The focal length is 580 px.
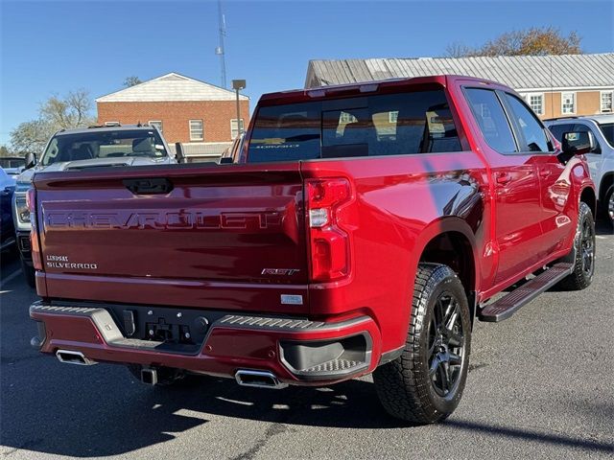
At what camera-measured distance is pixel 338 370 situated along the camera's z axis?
2664 mm

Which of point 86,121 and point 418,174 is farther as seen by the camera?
point 86,121

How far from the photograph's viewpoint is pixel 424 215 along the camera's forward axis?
3.13m

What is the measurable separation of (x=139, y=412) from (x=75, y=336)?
961 mm

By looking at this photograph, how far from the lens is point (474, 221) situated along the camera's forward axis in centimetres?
369

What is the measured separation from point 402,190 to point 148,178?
1.30 m

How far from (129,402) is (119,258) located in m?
1.43

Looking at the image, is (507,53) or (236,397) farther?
(507,53)

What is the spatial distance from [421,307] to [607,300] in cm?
372

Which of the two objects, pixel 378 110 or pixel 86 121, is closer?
pixel 378 110

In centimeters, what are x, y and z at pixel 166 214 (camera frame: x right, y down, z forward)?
(-71, -8, 292)

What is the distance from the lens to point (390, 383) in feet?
10.2

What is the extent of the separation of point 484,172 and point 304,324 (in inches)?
75.4

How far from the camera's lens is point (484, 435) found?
10.6 ft

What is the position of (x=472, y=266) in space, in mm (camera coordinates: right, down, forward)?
(1080, 241, 3783)

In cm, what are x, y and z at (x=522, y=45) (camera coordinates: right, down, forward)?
(2204, -1890, 5931)

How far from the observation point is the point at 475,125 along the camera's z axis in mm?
4109

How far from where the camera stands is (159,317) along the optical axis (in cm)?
305

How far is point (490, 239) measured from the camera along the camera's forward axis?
3.95 metres

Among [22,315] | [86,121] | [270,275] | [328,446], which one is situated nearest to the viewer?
[270,275]

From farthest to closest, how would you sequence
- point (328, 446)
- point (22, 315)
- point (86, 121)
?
1. point (86, 121)
2. point (22, 315)
3. point (328, 446)

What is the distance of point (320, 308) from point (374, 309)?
32 cm

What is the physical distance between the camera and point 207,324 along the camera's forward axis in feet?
9.52
